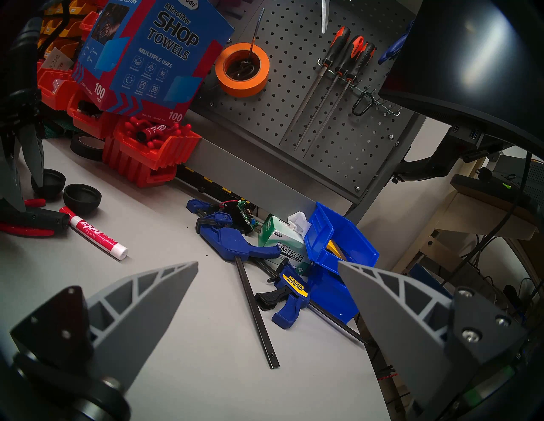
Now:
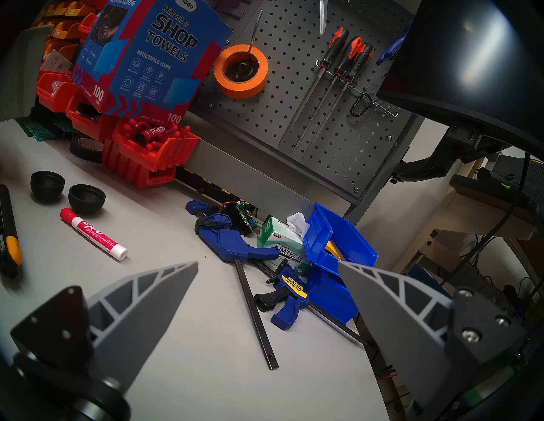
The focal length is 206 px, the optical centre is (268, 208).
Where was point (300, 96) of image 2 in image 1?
[302, 95]
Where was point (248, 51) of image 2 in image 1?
[250, 50]
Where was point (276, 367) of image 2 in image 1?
[277, 366]
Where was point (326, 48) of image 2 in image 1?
[328, 47]
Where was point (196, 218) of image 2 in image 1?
[196, 217]
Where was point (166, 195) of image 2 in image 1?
[167, 194]
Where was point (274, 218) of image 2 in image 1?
[275, 217]
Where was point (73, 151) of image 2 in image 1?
[74, 149]
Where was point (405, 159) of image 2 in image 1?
[406, 158]
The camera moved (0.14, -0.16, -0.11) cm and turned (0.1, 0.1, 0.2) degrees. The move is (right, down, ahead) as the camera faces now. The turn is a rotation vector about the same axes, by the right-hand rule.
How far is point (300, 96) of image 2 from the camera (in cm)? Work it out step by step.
Same point in image 1: (302, 95)
Lens distortion: small
With the camera's turn undone = (302, 95) rotated by (-0.1, -0.1, -0.2) degrees = (301, 95)
Shift in x = 301 - 300 = 1 px, too small to triangulate
Estimated depth ≈ 46.9 cm
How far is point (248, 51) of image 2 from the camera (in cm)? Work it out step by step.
Same point in image 1: (250, 50)
Lens distortion: too large to triangulate
Estimated depth ≈ 40.8 cm
